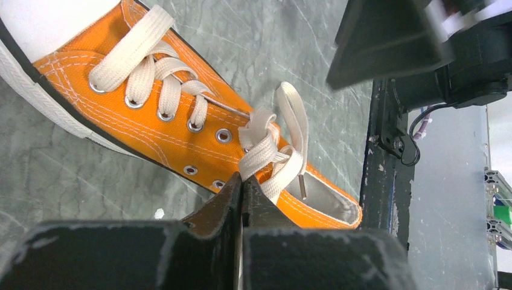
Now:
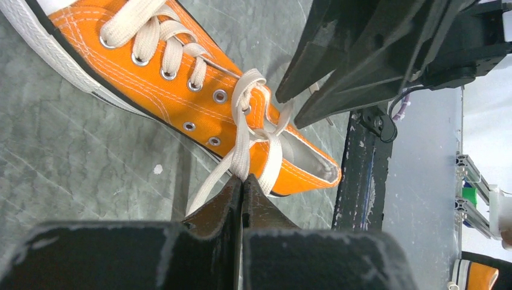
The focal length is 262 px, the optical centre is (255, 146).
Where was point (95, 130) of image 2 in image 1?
[90, 176]
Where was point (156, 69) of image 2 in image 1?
[152, 110]
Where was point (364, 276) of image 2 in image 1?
on the gripper
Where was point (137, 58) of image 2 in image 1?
[131, 101]
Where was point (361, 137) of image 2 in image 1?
[381, 160]
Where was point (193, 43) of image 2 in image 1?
[193, 80]
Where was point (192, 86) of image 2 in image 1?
[193, 126]
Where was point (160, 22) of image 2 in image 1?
[156, 60]
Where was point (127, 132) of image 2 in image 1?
[125, 175]
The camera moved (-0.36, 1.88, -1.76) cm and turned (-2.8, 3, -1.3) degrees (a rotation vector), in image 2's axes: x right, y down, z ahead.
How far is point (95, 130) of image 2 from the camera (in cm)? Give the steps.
In image 1: (90, 176)
Lens distortion: small
With the camera's turn undone = (90, 176) rotated by (2.8, -3, 1.3) degrees = (70, 160)
Parallax in y = 160 - 130 = 30 px
Pixels from centre = 160 - 146 = 14 px
Depth = (focal length · move down - pixels from centre · move ahead) / parallax = (262 · 1.88 - 14 · (-1.76)) / 30 = (492.56 - (-24.64)) / 30 = 517.2 / 30 = 17.2 cm
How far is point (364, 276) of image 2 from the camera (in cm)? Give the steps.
In image 1: it moves with the camera, so can't triangulate
Depth ≈ 3.0 cm
